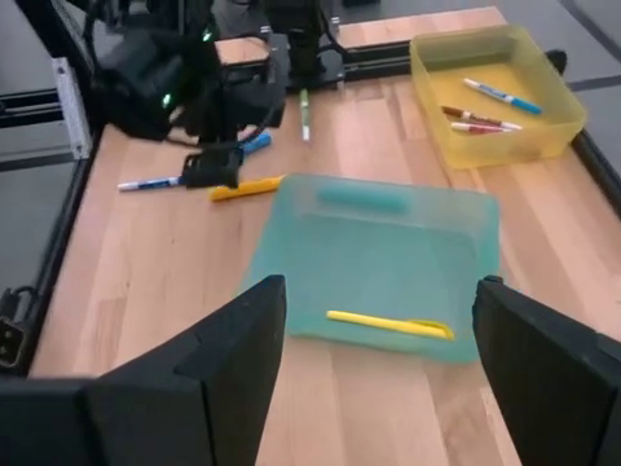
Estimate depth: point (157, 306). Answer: Approximately 0.503 m
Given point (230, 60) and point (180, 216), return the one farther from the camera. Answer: Point (230, 60)
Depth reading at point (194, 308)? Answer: Approximately 0.495 m
